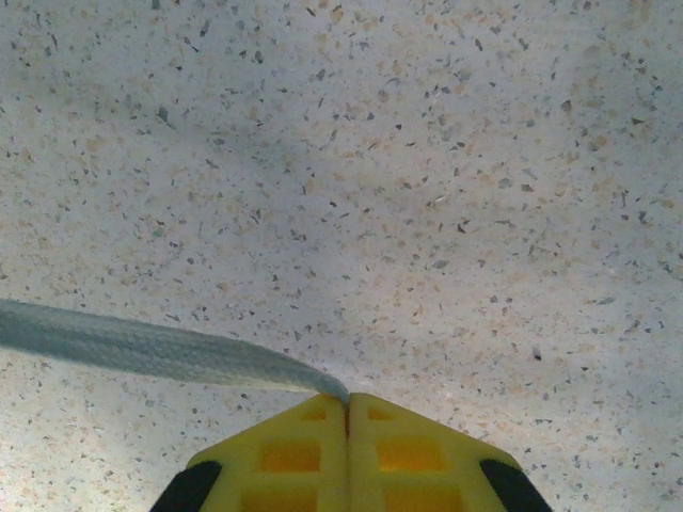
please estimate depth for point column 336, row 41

0.120 m

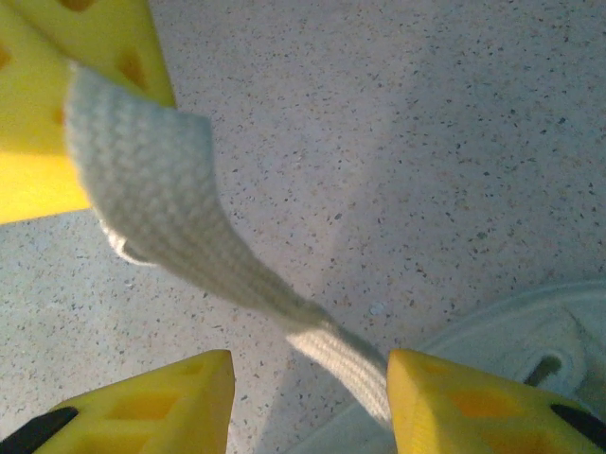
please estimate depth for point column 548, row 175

0.206 m

